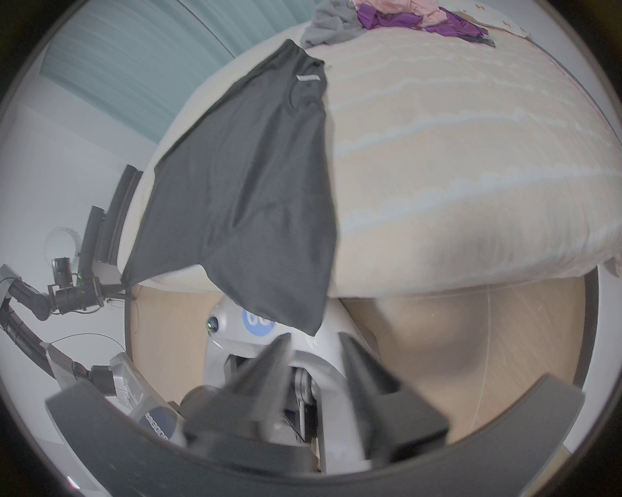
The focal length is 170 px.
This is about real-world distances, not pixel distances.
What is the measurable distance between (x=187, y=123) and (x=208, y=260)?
654mm

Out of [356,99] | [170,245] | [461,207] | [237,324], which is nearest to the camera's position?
[461,207]

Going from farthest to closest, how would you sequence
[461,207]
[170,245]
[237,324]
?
[237,324] → [170,245] → [461,207]

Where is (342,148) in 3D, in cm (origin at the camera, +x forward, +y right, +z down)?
(14.8, 3.1, -9.7)

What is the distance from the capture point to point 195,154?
288 millimetres

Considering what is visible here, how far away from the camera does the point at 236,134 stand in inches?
9.06

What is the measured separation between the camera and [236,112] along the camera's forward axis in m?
0.261

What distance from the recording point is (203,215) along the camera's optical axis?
0.207m

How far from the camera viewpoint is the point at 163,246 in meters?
0.261

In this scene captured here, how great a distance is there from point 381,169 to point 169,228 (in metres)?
0.357

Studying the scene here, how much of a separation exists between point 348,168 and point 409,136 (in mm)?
66

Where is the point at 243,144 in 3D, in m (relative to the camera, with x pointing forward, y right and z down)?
(0.210, -0.098, -0.150)

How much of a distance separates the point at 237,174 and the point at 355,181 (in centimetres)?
15.0

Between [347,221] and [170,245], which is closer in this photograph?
[347,221]

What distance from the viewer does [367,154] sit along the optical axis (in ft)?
0.447

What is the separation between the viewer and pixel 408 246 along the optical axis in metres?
0.118

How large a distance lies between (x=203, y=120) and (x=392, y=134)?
1.615 feet

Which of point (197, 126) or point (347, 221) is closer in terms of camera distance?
point (347, 221)

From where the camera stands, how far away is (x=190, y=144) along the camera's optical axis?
327mm

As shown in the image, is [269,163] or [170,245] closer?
[269,163]

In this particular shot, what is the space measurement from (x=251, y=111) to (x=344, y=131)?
0.659ft

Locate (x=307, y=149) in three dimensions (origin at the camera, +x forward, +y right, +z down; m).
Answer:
(0.157, -0.004, -0.100)

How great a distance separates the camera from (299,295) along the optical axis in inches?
5.82
